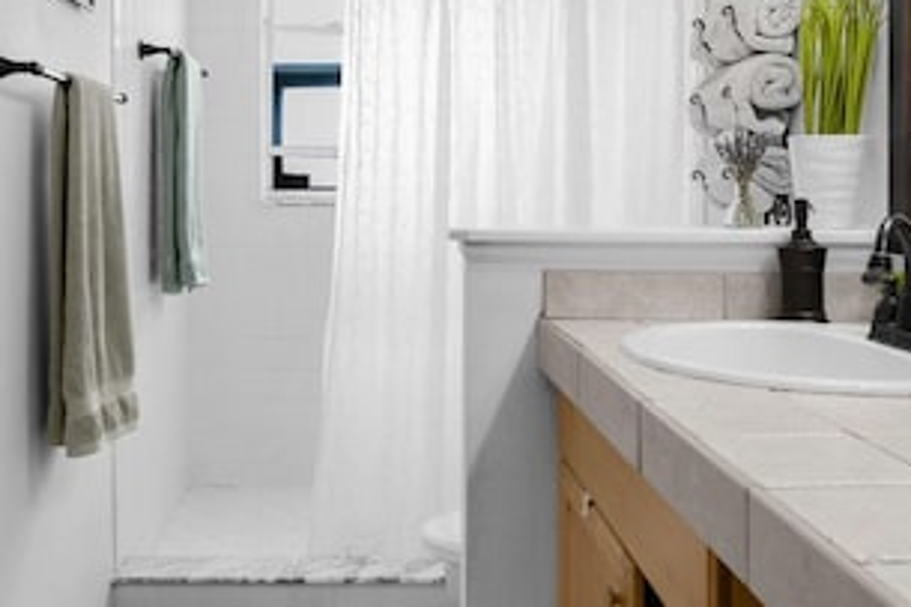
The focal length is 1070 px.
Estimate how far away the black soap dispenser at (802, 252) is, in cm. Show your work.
Edges: (802, 197), (802, 322)
True size ≈ 20.6 cm
Apparent size = 322 - 197 = 125 px
Distance = focal length * true size / apparent size = 1070 * 20.6 / 125 = 176.3 cm
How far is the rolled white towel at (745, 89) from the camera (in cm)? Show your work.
Edges: (690, 95), (801, 95)
True size ≈ 23.1 cm
Apparent size = 801 - 690 = 111 px
Distance = focal length * true size / apparent size = 1070 * 23.1 / 111 = 222.7 cm
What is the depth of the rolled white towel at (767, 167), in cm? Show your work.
Edges: (696, 167), (790, 167)
True size ≈ 20.2 cm
Apparent size = 790 - 696 = 94 px
Distance = focal length * true size / apparent size = 1070 * 20.2 / 94 = 229.9 cm
